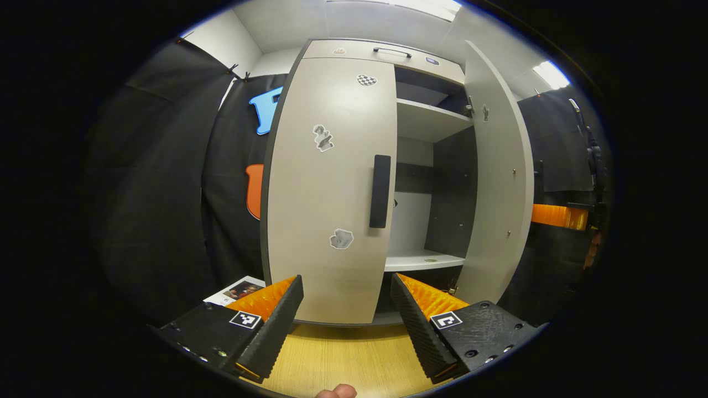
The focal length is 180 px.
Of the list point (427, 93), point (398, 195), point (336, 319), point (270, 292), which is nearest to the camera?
point (270, 292)

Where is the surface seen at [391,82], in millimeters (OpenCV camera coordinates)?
(87, -298, 296)

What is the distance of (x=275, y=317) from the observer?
0.239 feet

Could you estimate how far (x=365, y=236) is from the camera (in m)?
0.32

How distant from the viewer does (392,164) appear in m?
0.32

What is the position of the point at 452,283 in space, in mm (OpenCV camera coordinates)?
(289, 271, 401)

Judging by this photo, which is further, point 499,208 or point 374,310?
point 374,310

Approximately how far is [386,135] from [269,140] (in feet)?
0.73

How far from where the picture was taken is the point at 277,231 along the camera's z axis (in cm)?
31.0

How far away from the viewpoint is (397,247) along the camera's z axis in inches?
23.84

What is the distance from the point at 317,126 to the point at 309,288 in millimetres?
372

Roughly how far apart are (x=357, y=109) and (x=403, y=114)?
0.14 m

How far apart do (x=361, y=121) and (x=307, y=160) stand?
0.13 meters

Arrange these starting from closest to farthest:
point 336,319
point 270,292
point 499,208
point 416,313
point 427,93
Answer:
point 416,313 → point 270,292 → point 499,208 → point 336,319 → point 427,93

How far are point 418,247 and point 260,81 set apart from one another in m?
1.20

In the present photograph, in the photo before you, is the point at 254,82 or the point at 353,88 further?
the point at 254,82

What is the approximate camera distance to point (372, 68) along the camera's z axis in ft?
0.96

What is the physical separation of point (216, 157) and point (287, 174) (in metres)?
0.63

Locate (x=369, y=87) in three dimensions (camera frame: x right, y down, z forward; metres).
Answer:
(0.036, -0.269, 0.295)

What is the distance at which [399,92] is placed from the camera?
431 mm

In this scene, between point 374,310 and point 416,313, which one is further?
point 374,310

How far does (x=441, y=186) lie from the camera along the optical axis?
1.733ft

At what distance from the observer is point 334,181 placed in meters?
0.31
